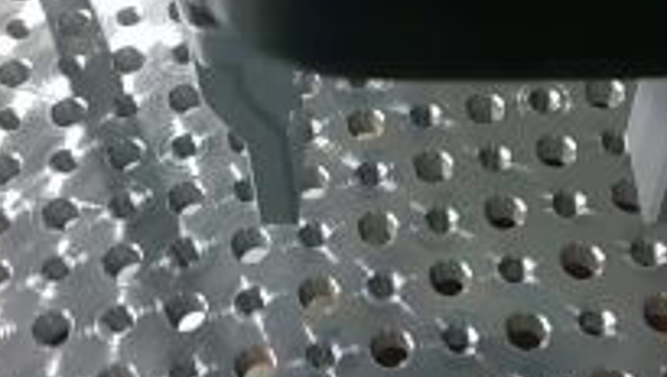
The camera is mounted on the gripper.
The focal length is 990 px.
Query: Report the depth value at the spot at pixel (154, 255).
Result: around 221mm
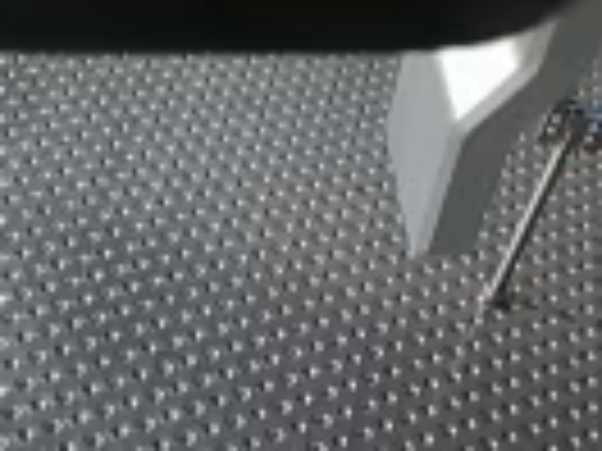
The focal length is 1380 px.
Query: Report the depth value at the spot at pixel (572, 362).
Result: around 773mm
